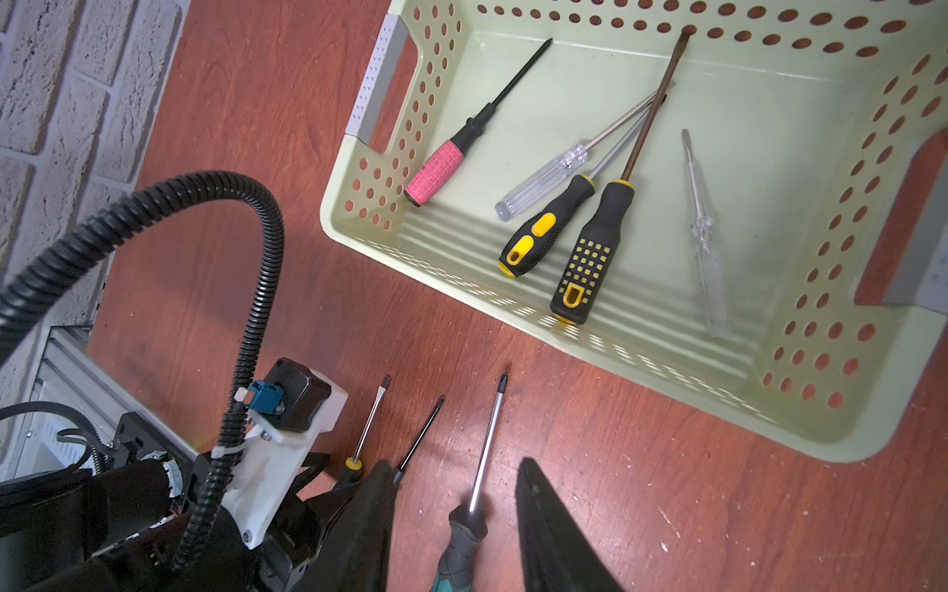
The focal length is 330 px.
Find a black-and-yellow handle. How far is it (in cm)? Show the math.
Position in the image: (597, 243)
Edges: (576, 243), (612, 258)
Apparent size = √((612 - 576)² + (258 - 243)²) = 39 px
True size ≈ 2.5 cm
Depth = focal length × true size / apparent size = 330 × 2.5 / 39 = 21.2 cm
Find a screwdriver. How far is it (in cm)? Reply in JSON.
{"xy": [439, 167], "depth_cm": 26.9}
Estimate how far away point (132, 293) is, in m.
0.41
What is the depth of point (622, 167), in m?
0.24
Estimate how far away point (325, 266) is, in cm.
32.1
